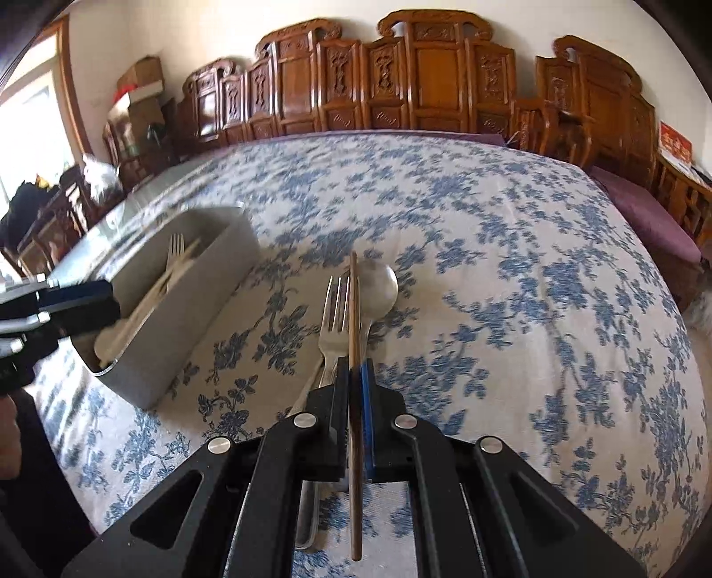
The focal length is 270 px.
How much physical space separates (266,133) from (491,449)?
5.348 feet

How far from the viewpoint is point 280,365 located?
17.8cm

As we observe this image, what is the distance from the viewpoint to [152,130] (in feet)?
3.84

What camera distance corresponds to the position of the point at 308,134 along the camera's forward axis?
1174mm

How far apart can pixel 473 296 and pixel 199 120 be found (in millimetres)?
2018

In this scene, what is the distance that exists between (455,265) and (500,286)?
45mm

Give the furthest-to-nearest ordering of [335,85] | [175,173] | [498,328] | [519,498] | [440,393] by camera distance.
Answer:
[335,85], [175,173], [498,328], [440,393], [519,498]

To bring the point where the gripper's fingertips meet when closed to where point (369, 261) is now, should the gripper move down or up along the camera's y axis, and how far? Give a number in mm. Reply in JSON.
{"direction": "up", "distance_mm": 71}

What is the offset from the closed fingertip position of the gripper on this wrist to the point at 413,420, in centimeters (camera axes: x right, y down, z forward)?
(1.7, 0.1, -5.0)

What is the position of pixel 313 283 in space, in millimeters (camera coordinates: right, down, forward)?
(-35, -14, 230)

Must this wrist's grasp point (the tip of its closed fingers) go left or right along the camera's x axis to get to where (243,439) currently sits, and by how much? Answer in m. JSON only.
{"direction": "left", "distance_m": 0.069}

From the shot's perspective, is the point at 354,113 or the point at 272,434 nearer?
the point at 272,434

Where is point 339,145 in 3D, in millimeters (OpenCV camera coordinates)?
(-33, -337, 530)

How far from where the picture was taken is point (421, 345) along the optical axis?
6.94 inches

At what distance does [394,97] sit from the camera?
0.97 m

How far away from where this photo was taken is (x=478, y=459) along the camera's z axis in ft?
0.20

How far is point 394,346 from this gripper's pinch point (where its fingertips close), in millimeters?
57

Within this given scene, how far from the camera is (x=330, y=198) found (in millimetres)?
339

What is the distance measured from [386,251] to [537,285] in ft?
0.46

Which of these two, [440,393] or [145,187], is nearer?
[440,393]

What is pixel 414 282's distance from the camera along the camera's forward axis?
0.22 m

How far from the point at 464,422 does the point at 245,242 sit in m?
0.23

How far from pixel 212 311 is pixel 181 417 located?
9.5cm

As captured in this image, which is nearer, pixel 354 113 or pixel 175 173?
pixel 175 173

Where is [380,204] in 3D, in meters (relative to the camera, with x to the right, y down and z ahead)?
(0.031, -0.115, 0.315)

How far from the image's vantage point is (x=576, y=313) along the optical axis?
172 millimetres

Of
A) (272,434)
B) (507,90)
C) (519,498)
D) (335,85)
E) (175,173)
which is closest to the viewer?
(519,498)
